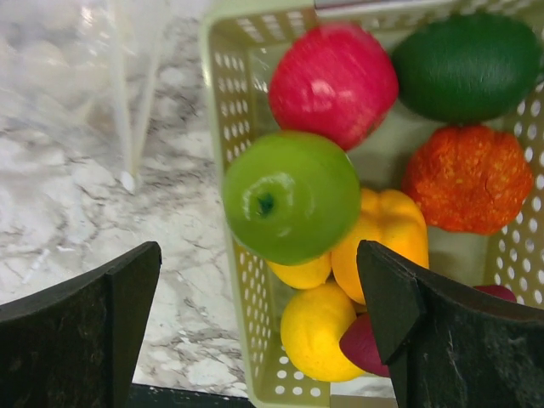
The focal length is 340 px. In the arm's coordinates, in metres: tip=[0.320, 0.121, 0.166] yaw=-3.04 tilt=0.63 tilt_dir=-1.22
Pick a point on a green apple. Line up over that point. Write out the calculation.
Green apple: at (291, 190)
Going straight down, the gripper lands at: (266, 231)
Error right in the picture ≈ 0.013 m
Error up in the picture ≈ 0.022 m
Picture right, in the arm's axes = (cos(yaw), sin(yaw)) = (cos(-3.04), sin(-3.04)) = (-0.995, -0.101)
Picture up, in the arm's axes = (-sin(yaw), cos(yaw)) = (0.101, -0.995)
Move = error right × picture right + error up × picture up = 0.013 × (-0.995, -0.101) + 0.022 × (0.101, -0.995) = (-0.011, -0.023) m
Goal = tip + move = (0.320, 0.121) + (-0.011, -0.023) = (0.309, 0.098) m
Length of the move = √((-0.011)² + (-0.023)²) = 0.025 m
Lined up to begin with (within 0.02 m)? 0.025 ≥ 0.02, so no
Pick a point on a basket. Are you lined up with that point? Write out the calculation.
Basket: at (246, 36)
Going straight down, the gripper lands at: (266, 231)
Error right in the picture ≈ -0.026 m
Error up in the picture ≈ 0.106 m
Picture right, in the arm's axes = (cos(yaw), sin(yaw)) = (cos(-3.04), sin(-3.04)) = (-0.995, -0.101)
Picture up, in the arm's axes = (-sin(yaw), cos(yaw)) = (0.101, -0.995)
Move = error right × picture right + error up × picture up = -0.026 × (-0.995, -0.101) + 0.106 × (0.101, -0.995) = (0.037, -0.103) m
Goal = tip + move = (0.320, 0.121) + (0.037, -0.103) = (0.357, 0.018) m
Length of the move = √(0.037² + (-0.103)²) = 0.109 m
Lined up (within 0.02 m)? 0.109 ≥ 0.02, so no
